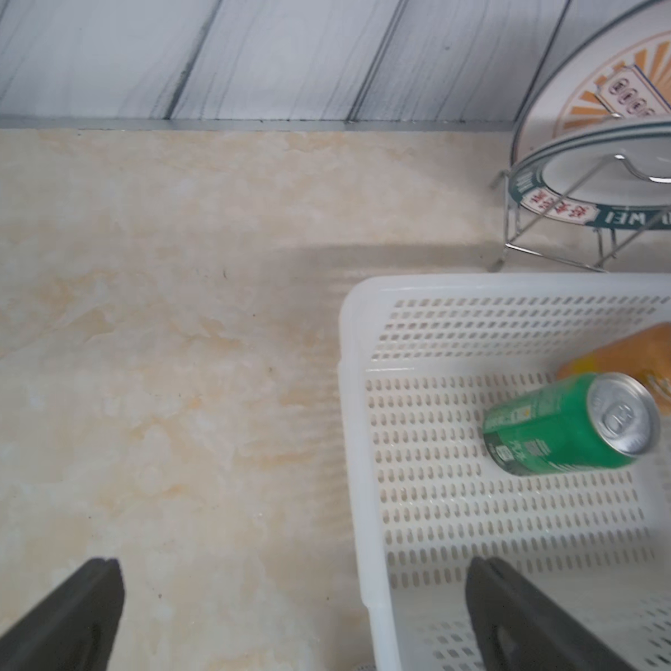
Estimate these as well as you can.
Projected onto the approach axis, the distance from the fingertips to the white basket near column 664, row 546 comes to 16.6 cm.
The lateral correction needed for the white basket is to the right.
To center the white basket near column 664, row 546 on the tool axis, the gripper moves 34.6 cm right and 21.2 cm down.
